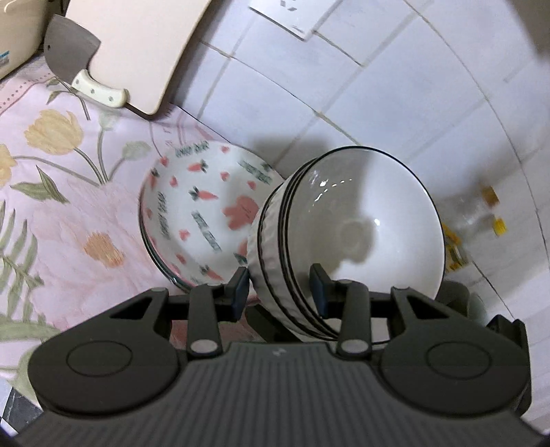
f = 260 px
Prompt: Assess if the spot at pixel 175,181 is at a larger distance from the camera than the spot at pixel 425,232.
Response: Yes.

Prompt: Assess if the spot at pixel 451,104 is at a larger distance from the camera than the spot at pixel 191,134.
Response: No.

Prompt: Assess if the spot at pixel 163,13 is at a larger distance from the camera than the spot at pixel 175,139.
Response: No.

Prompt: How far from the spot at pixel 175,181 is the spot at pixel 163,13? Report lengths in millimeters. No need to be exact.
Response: 227 millimeters.

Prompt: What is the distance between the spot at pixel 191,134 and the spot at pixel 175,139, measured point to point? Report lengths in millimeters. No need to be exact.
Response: 29 millimeters.

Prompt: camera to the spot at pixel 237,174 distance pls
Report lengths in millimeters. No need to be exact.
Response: 345 millimeters.

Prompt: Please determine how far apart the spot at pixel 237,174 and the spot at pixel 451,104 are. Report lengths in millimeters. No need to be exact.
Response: 322 millimeters.

